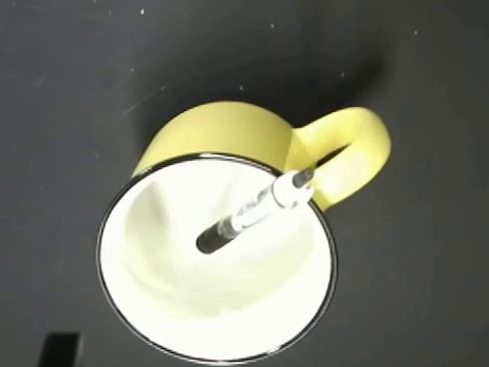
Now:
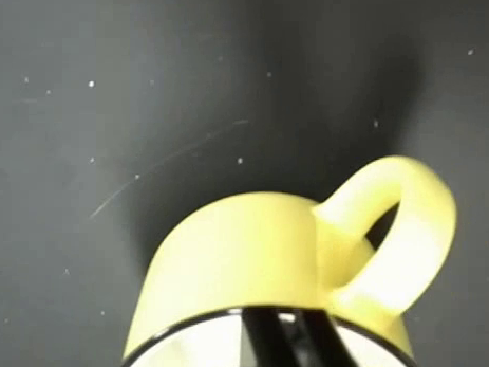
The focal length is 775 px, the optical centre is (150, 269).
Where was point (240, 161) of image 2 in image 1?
[241, 88]
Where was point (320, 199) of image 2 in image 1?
[297, 125]
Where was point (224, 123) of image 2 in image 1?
[233, 57]
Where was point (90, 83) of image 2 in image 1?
[141, 10]
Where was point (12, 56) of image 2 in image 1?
out of view
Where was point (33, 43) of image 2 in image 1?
out of view
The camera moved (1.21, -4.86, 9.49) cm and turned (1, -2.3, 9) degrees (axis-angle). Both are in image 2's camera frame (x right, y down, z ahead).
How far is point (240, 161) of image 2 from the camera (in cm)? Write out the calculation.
Same point in image 1: (241, 88)
Lens distortion: small
Corrected for the turn = (241, 88) rotated by (-1, 2.3, -9) degrees = (244, 87)
Shift in y = 87 - 161 = -74 px
Pixels from centre = 87 - 269 = -182 px
Depth = (focal length · move down - pixels from centre · move ahead) / shift = (775 · (-4.86) - (-182) · 9.49) / (-74) = (-3766.5 - (-1727.18)) / (-74) = -2039.32 / (-74) = 27.6 cm
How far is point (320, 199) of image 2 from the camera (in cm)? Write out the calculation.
Same point in image 1: (297, 125)
Lens distortion: small
Corrected for the turn = (297, 125) rotated by (-1, 2.3, -9) degrees = (305, 114)
Shift in y = 114 - 199 = -85 px
Pixels from centre = 114 - 269 = -155 px
Depth = (focal length · move down - pixels from centre · move ahead) / shift = (775 · (-4.86) - (-155) · 9.49) / (-85) = (-3766.5 - (-1470.95)) / (-85) = -2295.55 / (-85) = 27.0 cm
